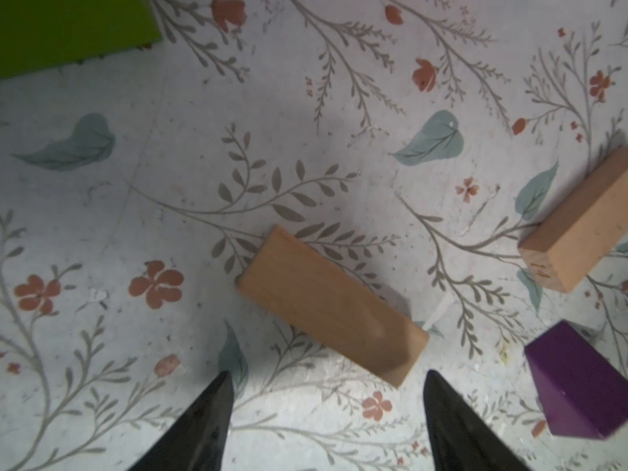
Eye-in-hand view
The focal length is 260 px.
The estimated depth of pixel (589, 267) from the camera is 11.8 cm.
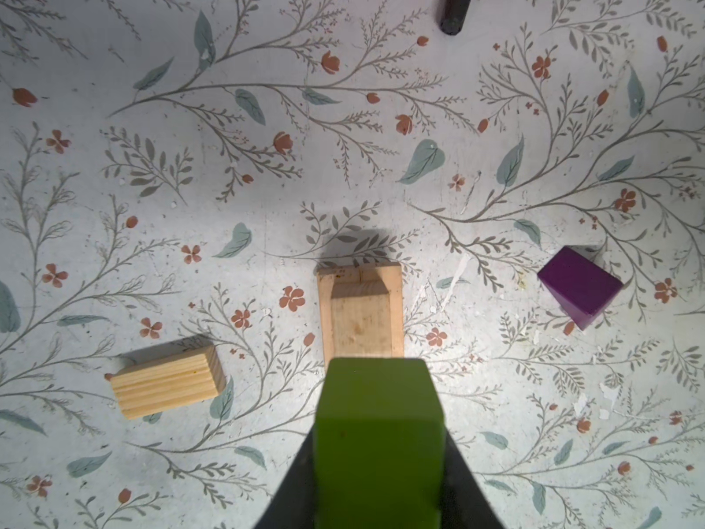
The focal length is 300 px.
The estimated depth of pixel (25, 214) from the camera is 19.6 cm.
